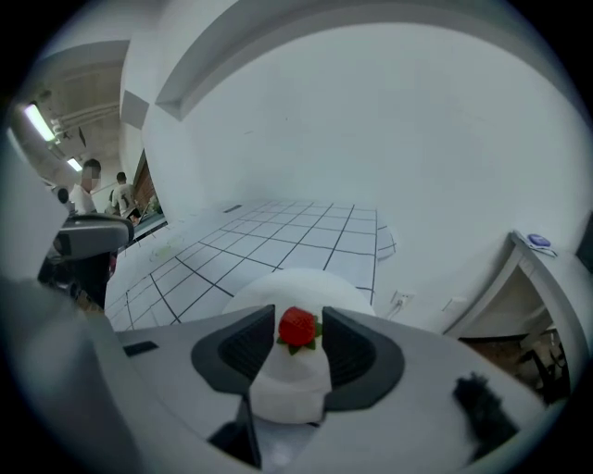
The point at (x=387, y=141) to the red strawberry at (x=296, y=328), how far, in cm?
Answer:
44.2 centimeters
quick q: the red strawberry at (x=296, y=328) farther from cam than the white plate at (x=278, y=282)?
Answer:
no
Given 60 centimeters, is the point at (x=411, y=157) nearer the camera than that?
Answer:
yes
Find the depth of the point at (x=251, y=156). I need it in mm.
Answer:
496 millimeters
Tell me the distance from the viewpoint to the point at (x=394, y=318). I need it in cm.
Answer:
56.9 centimeters
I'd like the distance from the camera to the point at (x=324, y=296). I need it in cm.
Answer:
14.5 centimeters
